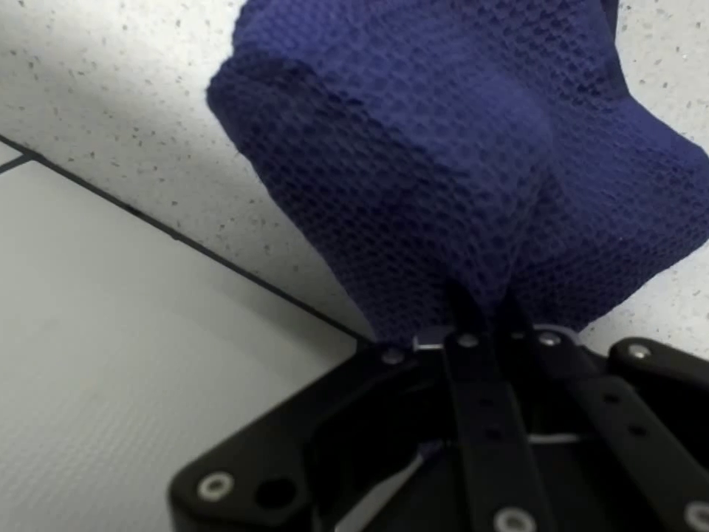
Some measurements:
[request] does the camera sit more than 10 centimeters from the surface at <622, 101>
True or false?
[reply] True.
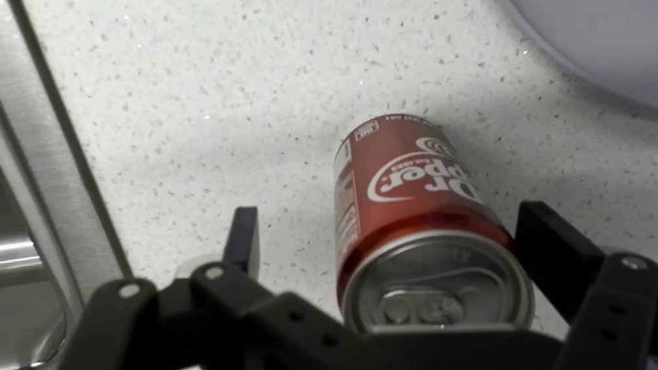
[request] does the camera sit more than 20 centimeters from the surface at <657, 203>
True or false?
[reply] True.
